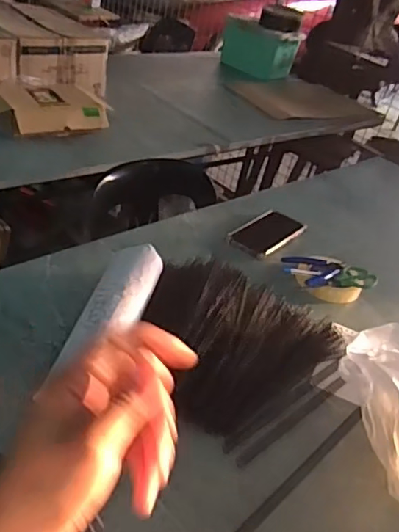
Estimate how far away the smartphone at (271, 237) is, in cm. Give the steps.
Edges: (228, 241), (305, 227)
Physical size across the view ≈ 14.2 cm
Size in pixels = √((305 - 228)² + (241 - 227)²) = 78 px
Focal length ≈ 540 px
Distance = focal length × physical size / size in pixels = 540 × 14.2 / 78 = 98.3 cm
